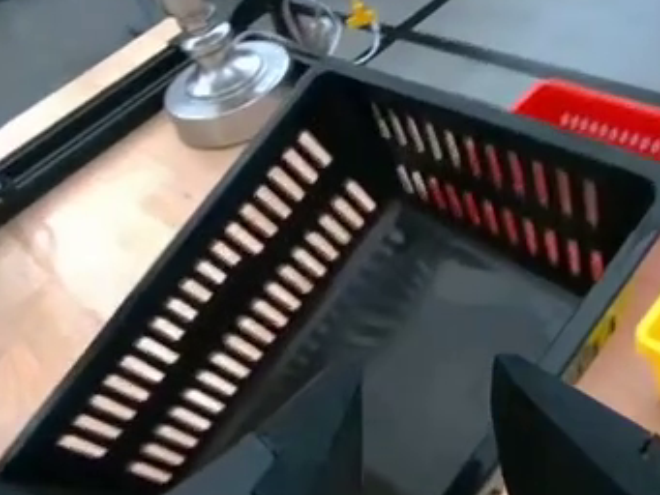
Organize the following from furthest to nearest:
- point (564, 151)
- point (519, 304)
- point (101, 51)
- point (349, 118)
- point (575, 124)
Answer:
1. point (101, 51)
2. point (575, 124)
3. point (349, 118)
4. point (519, 304)
5. point (564, 151)

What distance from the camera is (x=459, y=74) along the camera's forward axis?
207.4cm

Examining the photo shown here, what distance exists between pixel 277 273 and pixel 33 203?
495 mm

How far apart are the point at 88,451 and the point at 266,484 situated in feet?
0.456

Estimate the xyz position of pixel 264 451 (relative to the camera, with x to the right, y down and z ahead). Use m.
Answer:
(-0.007, 0.022, 0.069)

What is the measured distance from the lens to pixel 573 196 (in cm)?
13.1

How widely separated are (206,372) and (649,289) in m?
0.277

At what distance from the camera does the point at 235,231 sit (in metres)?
0.186

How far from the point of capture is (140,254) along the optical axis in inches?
20.29

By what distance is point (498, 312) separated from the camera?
0.167 metres

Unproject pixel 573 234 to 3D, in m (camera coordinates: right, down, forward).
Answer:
(0.056, -0.003, 0.141)

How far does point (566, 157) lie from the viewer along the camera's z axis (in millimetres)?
124

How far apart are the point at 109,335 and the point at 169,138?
0.479 m

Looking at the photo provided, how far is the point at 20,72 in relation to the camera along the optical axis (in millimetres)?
3000

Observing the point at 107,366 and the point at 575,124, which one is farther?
the point at 575,124

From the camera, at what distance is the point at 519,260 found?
16.7 centimetres

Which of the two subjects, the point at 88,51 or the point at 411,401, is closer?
the point at 411,401

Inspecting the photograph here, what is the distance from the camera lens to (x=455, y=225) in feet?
0.603

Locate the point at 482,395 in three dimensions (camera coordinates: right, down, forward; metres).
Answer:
(0.040, 0.039, 0.160)

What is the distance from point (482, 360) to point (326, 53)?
519mm

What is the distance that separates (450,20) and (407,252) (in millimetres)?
2342

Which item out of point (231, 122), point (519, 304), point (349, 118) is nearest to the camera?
point (519, 304)

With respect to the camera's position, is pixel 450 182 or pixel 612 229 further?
pixel 450 182
